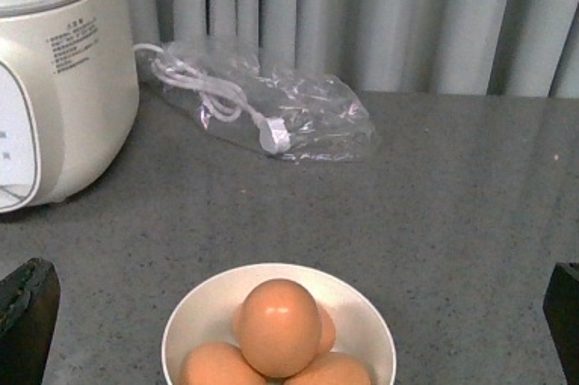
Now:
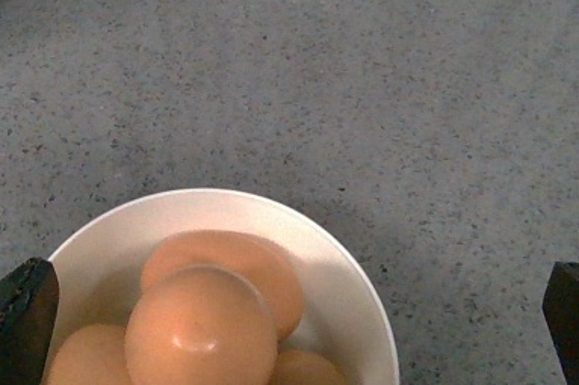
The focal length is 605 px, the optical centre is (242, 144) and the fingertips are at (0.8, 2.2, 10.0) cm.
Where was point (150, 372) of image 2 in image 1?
[251, 334]
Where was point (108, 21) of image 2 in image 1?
[186, 188]
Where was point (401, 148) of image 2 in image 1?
[393, 255]
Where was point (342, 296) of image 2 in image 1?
[360, 323]
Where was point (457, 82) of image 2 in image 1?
[428, 214]
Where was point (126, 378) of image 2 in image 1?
[233, 359]
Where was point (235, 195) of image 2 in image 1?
[289, 267]
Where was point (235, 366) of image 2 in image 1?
[300, 326]
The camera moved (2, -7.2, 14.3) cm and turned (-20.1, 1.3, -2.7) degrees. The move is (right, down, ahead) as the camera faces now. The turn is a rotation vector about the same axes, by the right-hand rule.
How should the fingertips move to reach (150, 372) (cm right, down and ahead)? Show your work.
Match in image 1: (251, 334)
Lens distortion: small
Without the rotation = (251, 334) rotated by (20.1, -1.3, 2.7) degrees = (233, 116)
Disparity in y = 116 - 372 = -256 px
Pixels from centre = 116 - 144 = -28 px
Depth = (focal length · move down - pixels from centre · move ahead) / disparity = (605 · (-7.2) - (-28) · 14.3) / (-256) = (-4356 - (-400.4)) / (-256) = -3955.6 / (-256) = 15.5 cm
Right of the camera = (x - centre x) · depth / focal length = (150 - 242) · 15.5 / 605 = -2.4 cm
Down from the camera = (y - centre y) · depth / focal length = (372 - 144) · 15.5 / 605 = 5.8 cm
Offset = (right, down, depth) - fingertips = (-2.4, 5.8, 15.5) - (0.8, 2.2, 10.0) = (-3.2, 3.6, 5.5) cm
Would the fingertips close on that exact spot? no
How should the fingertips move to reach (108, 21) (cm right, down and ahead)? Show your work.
Match in image 1: (186, 188)
Lens distortion: small
Without the rotation = (186, 188) rotated by (20.1, -1.3, 2.7) degrees = (173, -32)
Disparity in x = 173 - 108 = 65 px
Pixels from centre = 173 - 242 = -69 px
Depth = (focal length · move right - pixels from centre · move ahead) / disparity = (605 · 2 - (-69) · 14.3) / 65 = (1210 - (-986.7)) / 65 = 2196.7 / 65 = 33.8 cm
Right of the camera = (x - centre x) · depth / focal length = (108 - 242) · 33.8 / 605 = -7.5 cm
Down from the camera = (y - centre y) · depth / focal length = (21 - 144) · 33.8 / 605 = -6.9 cm
Offset = (right, down, depth) - fingertips = (-7.5, -6.9, 33.8) - (0.8, 2.2, 10.0) = (-8.3, -9.1, 23.8) cm
Would the fingertips close on that exact spot? no
